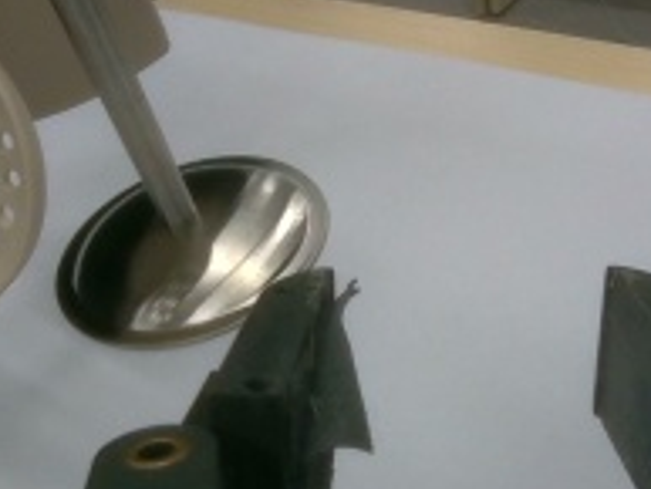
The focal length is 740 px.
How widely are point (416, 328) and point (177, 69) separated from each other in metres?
0.320

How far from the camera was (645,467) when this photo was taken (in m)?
0.080

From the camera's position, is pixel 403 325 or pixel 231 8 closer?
pixel 403 325

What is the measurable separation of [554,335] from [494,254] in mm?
57

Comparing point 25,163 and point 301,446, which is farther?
point 25,163

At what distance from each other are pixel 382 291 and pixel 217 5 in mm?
426

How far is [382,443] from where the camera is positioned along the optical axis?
283mm

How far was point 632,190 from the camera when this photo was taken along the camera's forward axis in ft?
1.171

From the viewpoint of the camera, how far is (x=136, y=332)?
0.354 meters

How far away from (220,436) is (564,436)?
8.79 inches

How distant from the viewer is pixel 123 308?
365mm

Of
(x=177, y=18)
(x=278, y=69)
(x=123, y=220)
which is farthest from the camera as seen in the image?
(x=177, y=18)

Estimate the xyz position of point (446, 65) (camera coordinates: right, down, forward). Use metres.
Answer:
(0.081, -0.117, 0.481)

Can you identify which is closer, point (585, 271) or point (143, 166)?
point (585, 271)

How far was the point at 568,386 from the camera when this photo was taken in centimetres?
28.2

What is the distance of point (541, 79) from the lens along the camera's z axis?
1.466 feet

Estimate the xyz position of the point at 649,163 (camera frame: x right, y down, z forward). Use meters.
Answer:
(0.170, -0.042, 0.370)

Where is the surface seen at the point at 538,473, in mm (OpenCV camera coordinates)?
(78, 84, 258)

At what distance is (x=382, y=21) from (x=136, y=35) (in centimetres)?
26.9

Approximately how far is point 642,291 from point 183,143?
16.27 inches

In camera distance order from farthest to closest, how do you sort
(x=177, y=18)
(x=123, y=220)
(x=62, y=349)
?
(x=177, y=18), (x=123, y=220), (x=62, y=349)

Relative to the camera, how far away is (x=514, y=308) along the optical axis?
31.8cm

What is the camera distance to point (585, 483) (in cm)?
25.0
